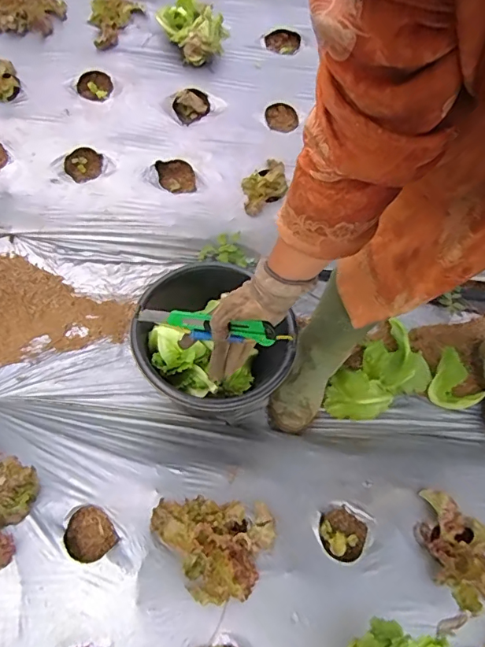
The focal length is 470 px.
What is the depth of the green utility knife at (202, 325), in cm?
62.1
